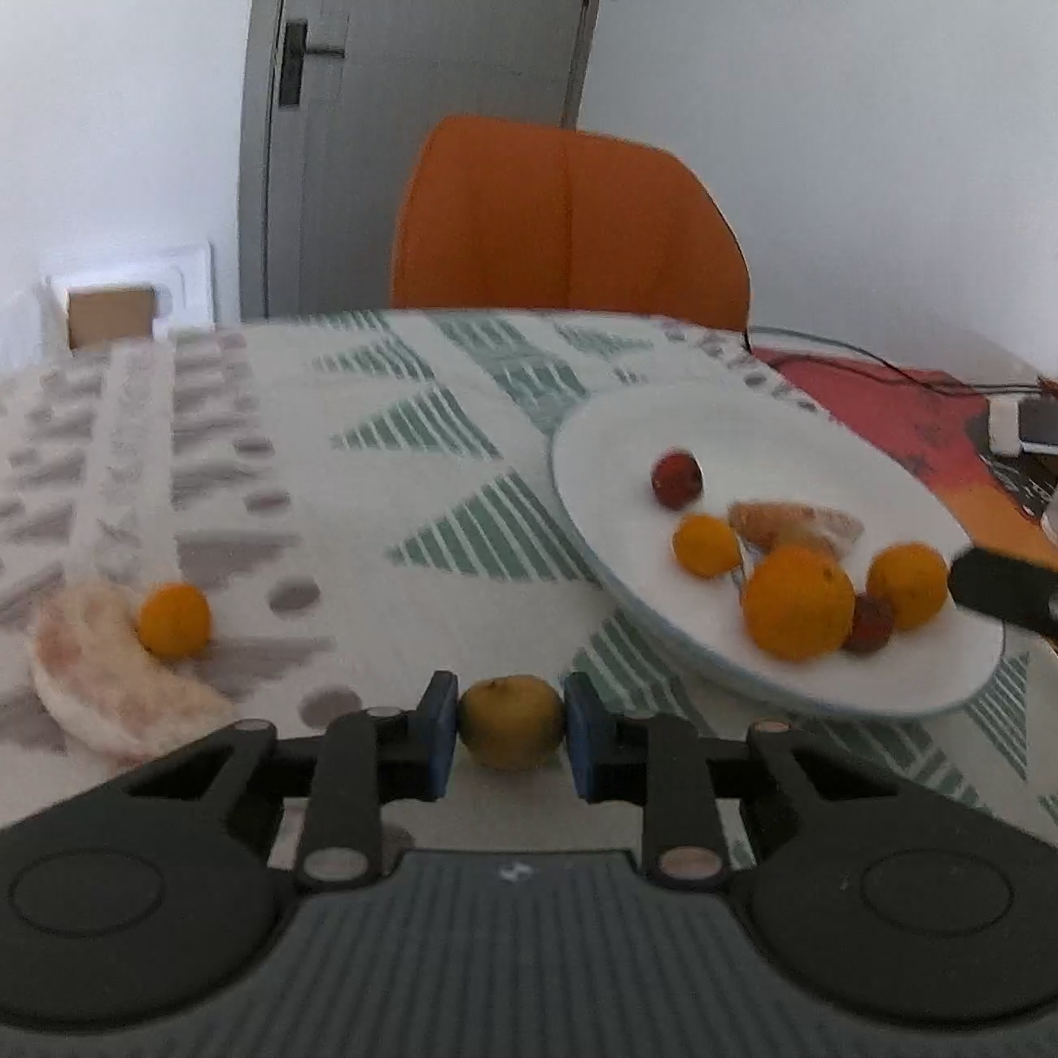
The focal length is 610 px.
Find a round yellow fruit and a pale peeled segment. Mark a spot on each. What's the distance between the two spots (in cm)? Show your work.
Round yellow fruit: at (509, 718), depth ≈ 12.9 cm
Pale peeled segment: at (97, 681), depth ≈ 13.9 cm
Offset in the image plane ≈ 11.7 cm
Depth offset = 13.9 − 12.9 = 1.0 cm
Total distance = √(offset in the image plane² + depth offset²) = √(11.7² + 1.0²) = 11.7 cm
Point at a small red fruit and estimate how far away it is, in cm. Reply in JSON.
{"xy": [675, 475], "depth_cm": 24.9}
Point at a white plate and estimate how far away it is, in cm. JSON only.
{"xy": [753, 446], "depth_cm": 28.4}
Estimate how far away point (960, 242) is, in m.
0.590
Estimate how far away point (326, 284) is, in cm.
142.0
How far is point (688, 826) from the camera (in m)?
0.067
